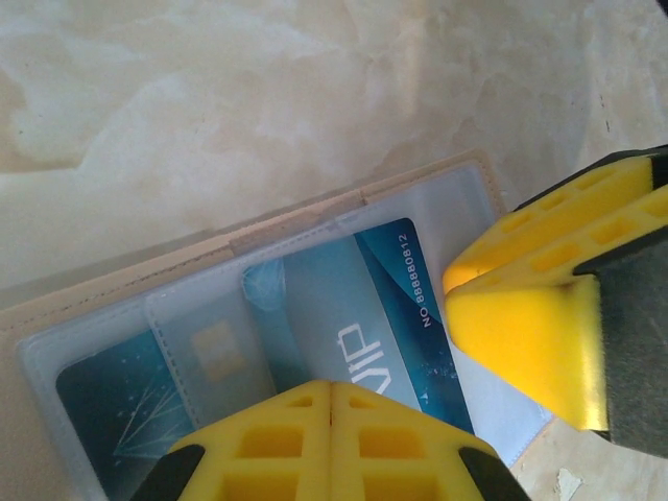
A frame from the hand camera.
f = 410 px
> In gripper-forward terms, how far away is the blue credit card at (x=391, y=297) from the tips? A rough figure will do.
About 3 centimetres.
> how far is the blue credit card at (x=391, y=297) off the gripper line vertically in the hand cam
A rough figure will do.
1 centimetre up.
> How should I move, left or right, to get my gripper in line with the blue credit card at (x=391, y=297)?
Right.
